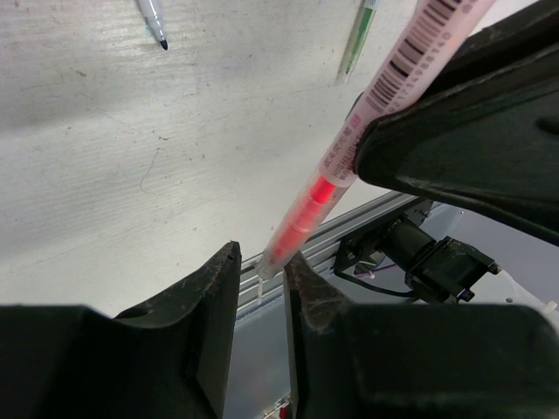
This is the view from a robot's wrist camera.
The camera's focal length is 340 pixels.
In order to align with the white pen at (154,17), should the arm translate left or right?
left

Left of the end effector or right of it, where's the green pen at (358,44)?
right

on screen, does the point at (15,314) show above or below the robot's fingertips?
below

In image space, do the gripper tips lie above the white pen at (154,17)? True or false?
false

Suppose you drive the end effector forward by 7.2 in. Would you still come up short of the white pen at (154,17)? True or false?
false

